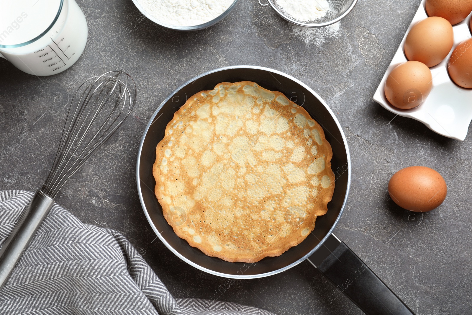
How wide must the gripper open to fit around the pan rim? Answer in a sentence.
=> It measures about 19.1 centimetres.
How wide must the gripper open to fit around the whisk wire loop? Answer in a sentence.
=> It measures about 4.9 centimetres.
How wide must the gripper open to fit around the crepe in pan? Answer in a sentence.
=> It measures about 17.1 centimetres.
How wide must the gripper open to fit around the brown egg located at (417, 189)? Answer in a sentence.
=> It measures about 4.3 centimetres.
Check the length of the whisk wire loop. Tell me briefly.
=> Roughly 14.5 centimetres.
Find the distance between the whisk wire loop located at (90, 123) and the crepe in pan located at (243, 172). Answer in a sentence.
=> They're about 15.3 centimetres apart.
